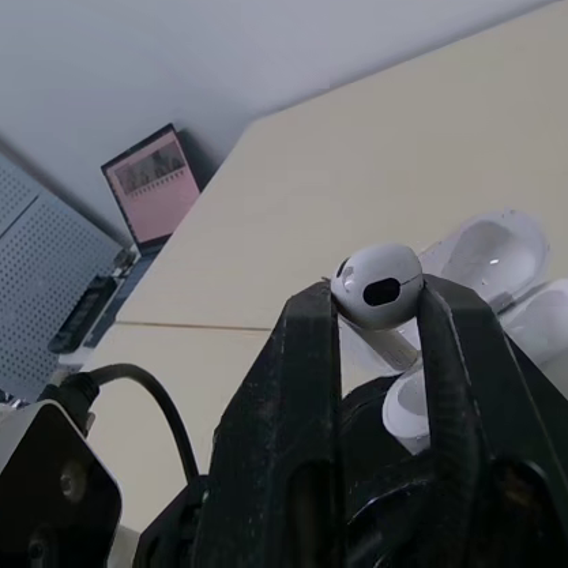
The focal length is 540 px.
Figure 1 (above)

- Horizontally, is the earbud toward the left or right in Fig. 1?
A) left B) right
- B) right
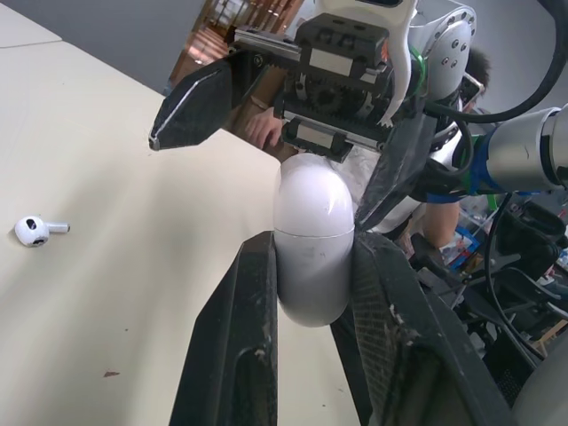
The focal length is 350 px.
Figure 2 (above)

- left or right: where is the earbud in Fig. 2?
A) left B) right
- A) left
